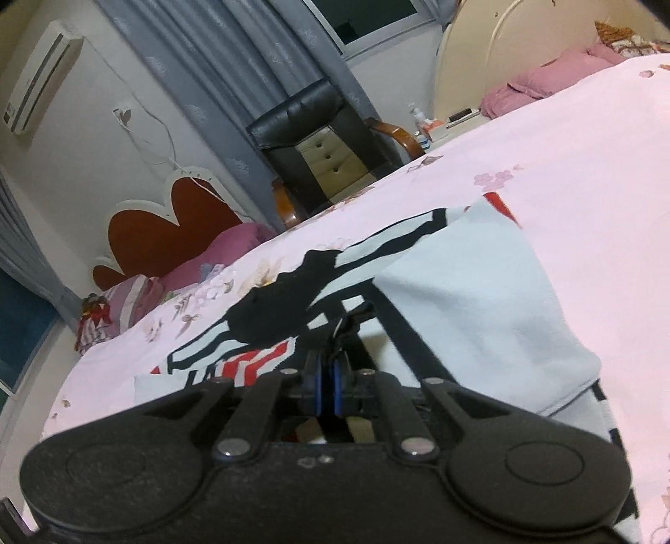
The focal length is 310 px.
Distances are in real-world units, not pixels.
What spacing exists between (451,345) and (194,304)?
0.402 metres

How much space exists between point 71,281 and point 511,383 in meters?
2.575

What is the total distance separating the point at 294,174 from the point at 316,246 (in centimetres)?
100.7

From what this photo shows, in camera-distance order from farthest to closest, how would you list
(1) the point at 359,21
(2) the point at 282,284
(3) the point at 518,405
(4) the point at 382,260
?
(1) the point at 359,21
(2) the point at 282,284
(4) the point at 382,260
(3) the point at 518,405

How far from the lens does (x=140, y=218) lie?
1.631m

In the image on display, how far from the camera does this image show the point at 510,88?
43.64 inches

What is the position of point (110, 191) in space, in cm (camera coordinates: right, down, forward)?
(-138.4, -60.8, 153.5)

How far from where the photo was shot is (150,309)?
59.01 inches

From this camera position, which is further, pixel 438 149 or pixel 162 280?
pixel 162 280

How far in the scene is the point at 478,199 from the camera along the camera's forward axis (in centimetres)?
25.3

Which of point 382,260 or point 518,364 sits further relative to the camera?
point 382,260

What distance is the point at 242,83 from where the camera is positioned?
46.46 inches

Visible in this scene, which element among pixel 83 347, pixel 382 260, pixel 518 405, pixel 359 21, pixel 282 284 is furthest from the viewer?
pixel 83 347

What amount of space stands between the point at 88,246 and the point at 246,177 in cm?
138.6

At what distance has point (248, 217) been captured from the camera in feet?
5.452

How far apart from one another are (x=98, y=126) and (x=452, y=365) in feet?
6.909

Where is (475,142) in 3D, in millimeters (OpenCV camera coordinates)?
(181, -180, 327)

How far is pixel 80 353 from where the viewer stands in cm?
146.9

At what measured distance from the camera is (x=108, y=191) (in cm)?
153.5

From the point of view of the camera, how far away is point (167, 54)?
3.432ft

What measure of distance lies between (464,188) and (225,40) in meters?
1.462

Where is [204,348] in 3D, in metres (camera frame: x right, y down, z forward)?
(-0.149, 0.073, 0.345)
